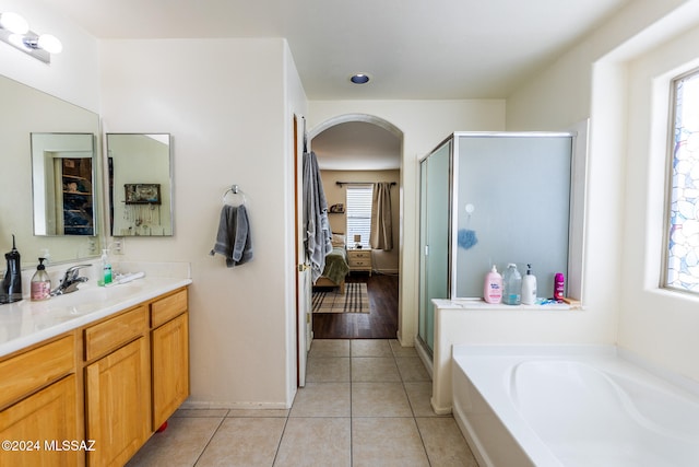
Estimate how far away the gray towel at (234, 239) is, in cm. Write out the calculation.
Edge pixels: (231, 205), (231, 267)
Physical size ≈ 38.8 cm
Size in the image = 267 − 205 = 62 px
Focal length ≈ 300 px
Distance = focal length × physical size / size in the image = 300 × 38.8 / 62 = 187.7 cm
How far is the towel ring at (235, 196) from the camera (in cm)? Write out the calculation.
Edge pixels: (222, 197), (245, 197)
Physical size ≈ 15.2 cm
Size in the image = 245 − 222 = 23 px
Distance = focal length × physical size / size in the image = 300 × 15.2 / 23 = 198.3 cm
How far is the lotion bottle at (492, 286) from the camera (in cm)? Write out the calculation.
Edge pixels: (494, 264), (492, 304)
Physical size ≈ 25.8 cm
Size in the image = √((494 − 492)² + (304 − 264)²) = 40 px
Distance = focal length × physical size / size in the image = 300 × 25.8 / 40 = 193.5 cm
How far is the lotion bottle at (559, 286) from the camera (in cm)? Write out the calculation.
Edge pixels: (559, 272), (558, 301)
Physical size ≈ 19.4 cm
Size in the image = √((559 − 558)² + (301 − 272)²) = 29 px
Distance = focal length × physical size / size in the image = 300 × 19.4 / 29 = 200.7 cm
